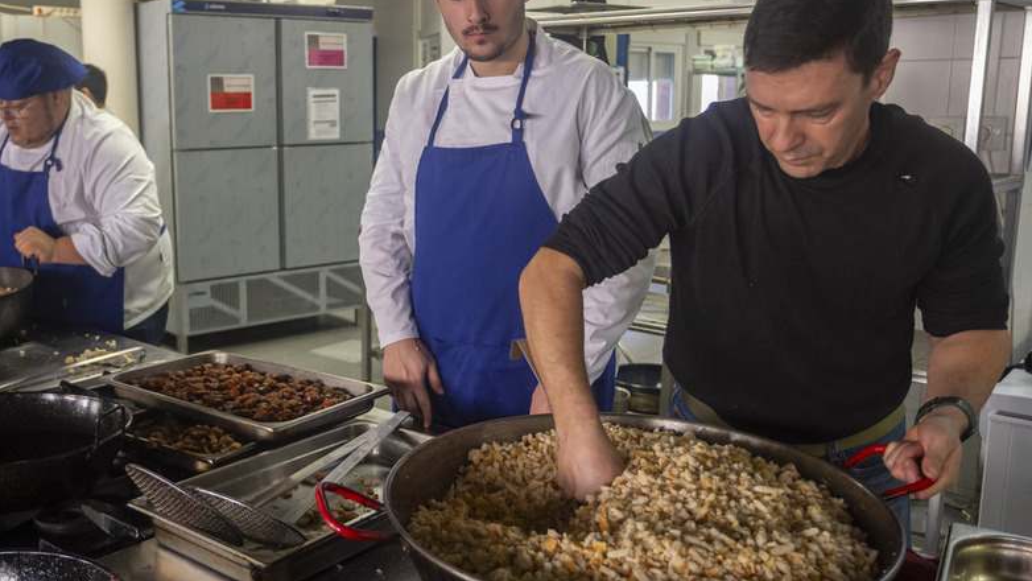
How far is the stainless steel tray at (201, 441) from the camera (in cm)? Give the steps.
Opposite edges: (132, 418), (255, 450)
Actual size ≈ 23.3 cm
Size in pixels = √((255 − 132)² + (450 − 418)²) = 127 px
Focal length ≈ 930 px
Distance = focal length × actual size ÷ size in pixels = 930 × 23.3 ÷ 127 = 170.6 cm
